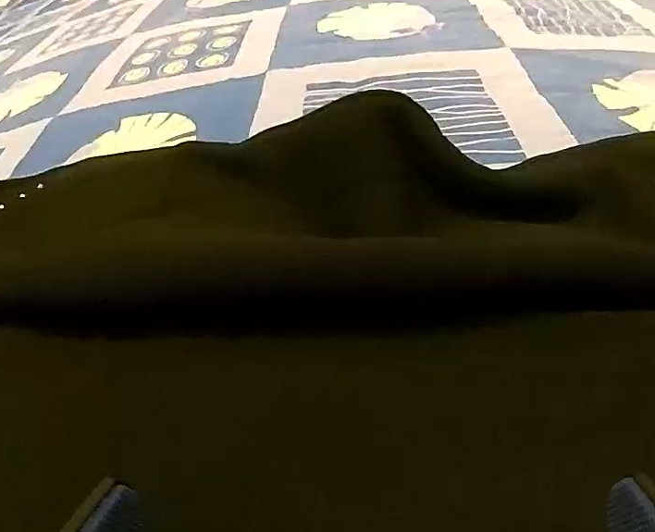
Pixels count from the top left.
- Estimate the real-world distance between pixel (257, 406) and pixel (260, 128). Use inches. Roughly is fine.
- approximately 10 inches
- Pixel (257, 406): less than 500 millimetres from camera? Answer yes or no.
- yes
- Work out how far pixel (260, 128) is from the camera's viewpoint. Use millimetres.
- approximately 419 millimetres
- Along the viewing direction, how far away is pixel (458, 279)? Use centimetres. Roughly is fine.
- approximately 24 centimetres
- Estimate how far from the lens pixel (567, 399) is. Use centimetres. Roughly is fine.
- approximately 20 centimetres
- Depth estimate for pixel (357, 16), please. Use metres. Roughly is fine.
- approximately 0.61 metres
